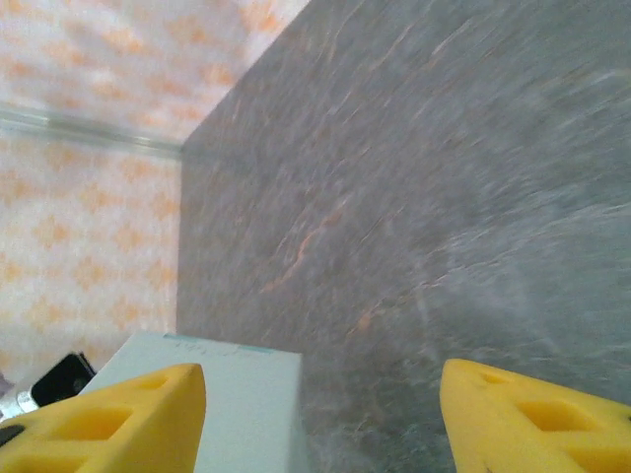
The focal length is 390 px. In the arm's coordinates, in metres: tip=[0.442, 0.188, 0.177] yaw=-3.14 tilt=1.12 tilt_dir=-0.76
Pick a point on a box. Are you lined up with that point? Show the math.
Box: at (238, 395)
Where the gripper would land, going straight down: (597, 347)
Offset right in the image ≈ -0.113 m
Offset up in the image ≈ -0.024 m
Image right, in the arm's axes = (cos(yaw), sin(yaw)) = (cos(-3.14), sin(-3.14)) = (-1.000, -0.002)
Image up, in the arm's axes = (-sin(yaw), cos(yaw)) = (0.002, -1.000)
Move = offset right × image right + offset up × image up = -0.113 × (-1.000, -0.002) + (-0.024) × (0.002, -1.000) = (0.113, 0.024) m
New position = tip + move = (0.442, 0.188) + (0.113, 0.024) = (0.555, 0.212) m
Distance to move = √(0.113² + 0.024²) = 0.116 m
Lined up (within 0.02 m)? 0.116 ≥ 0.02, so no
